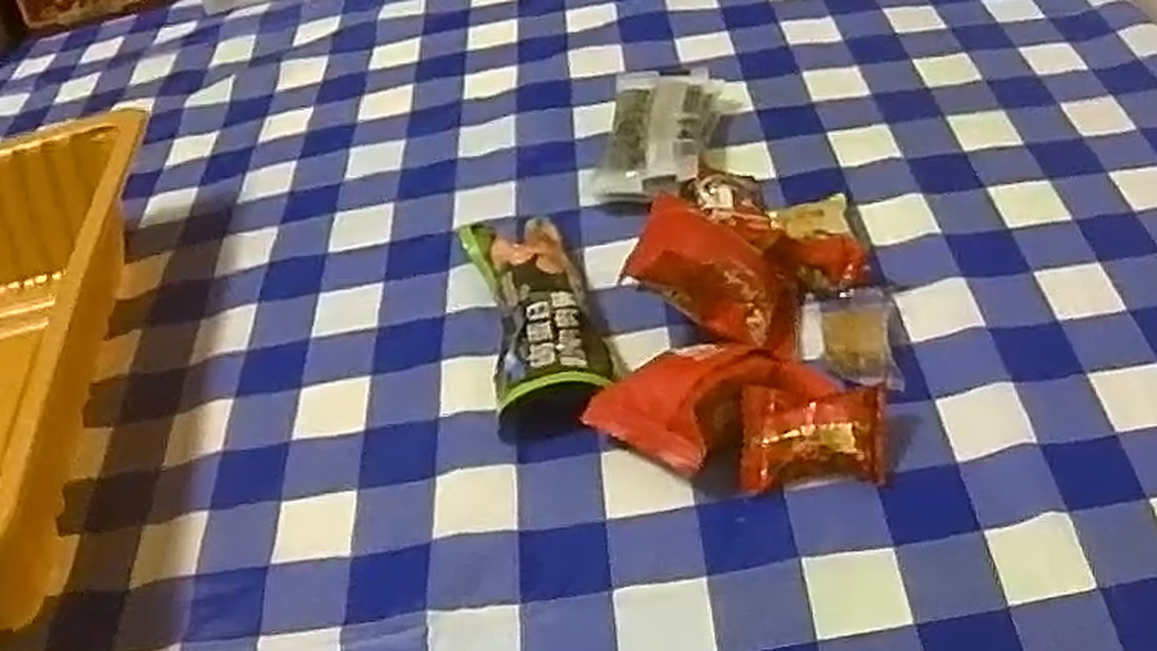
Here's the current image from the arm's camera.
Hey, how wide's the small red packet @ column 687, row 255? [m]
Around 0.032 m

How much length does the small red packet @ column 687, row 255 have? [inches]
Around 2.5 in

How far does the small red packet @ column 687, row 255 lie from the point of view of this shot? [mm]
Around 374 mm

